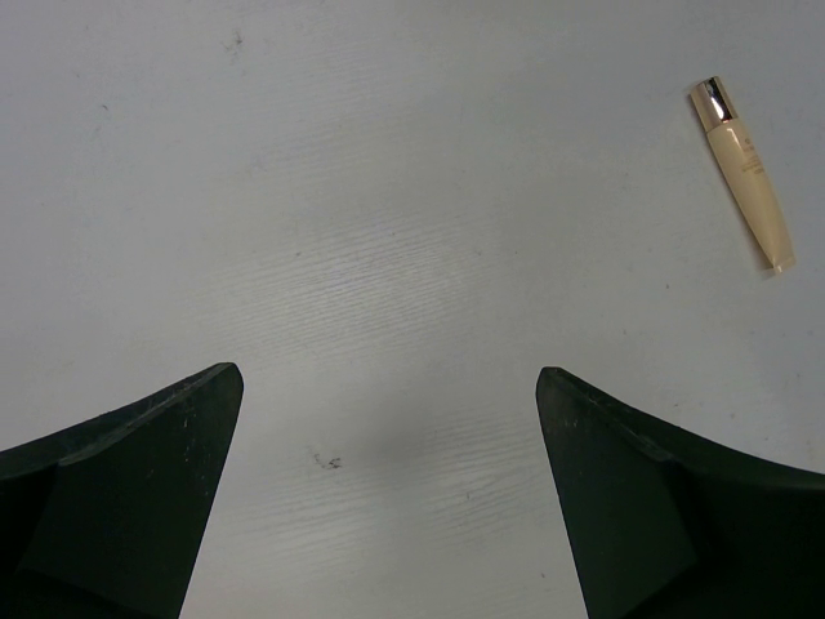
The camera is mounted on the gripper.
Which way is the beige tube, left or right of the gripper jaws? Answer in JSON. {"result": "right"}
